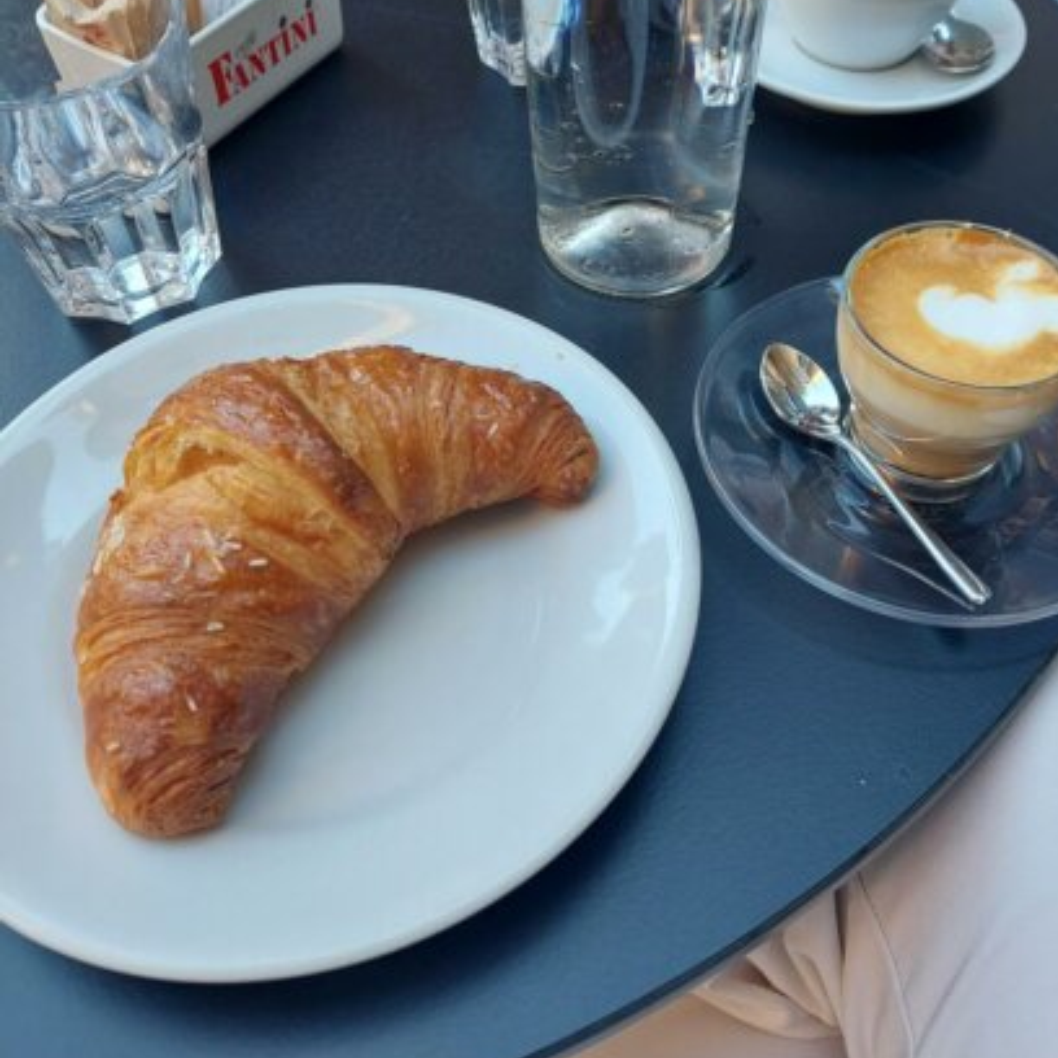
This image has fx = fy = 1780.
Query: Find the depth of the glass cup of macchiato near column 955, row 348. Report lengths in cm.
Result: 46.6
